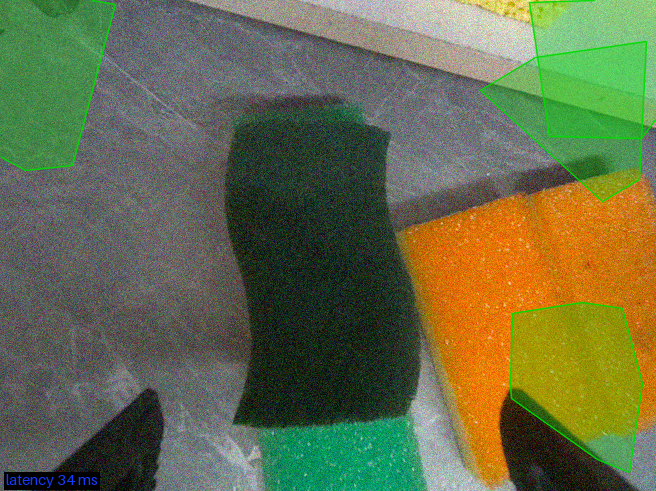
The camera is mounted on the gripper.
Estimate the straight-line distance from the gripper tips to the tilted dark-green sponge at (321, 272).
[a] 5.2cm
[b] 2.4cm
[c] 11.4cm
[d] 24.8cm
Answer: [a] 5.2cm
